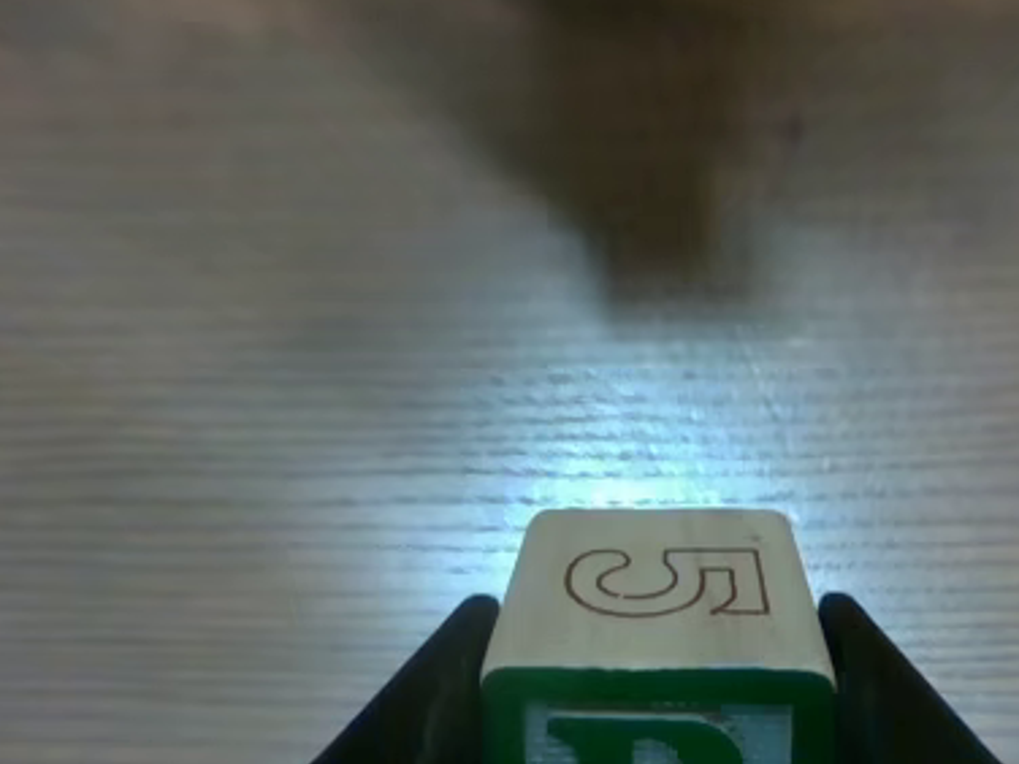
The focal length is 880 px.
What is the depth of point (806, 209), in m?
0.144
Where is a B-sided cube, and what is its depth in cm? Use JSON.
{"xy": [654, 665], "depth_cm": 7.2}
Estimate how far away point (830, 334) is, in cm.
15.1
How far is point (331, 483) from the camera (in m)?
0.160
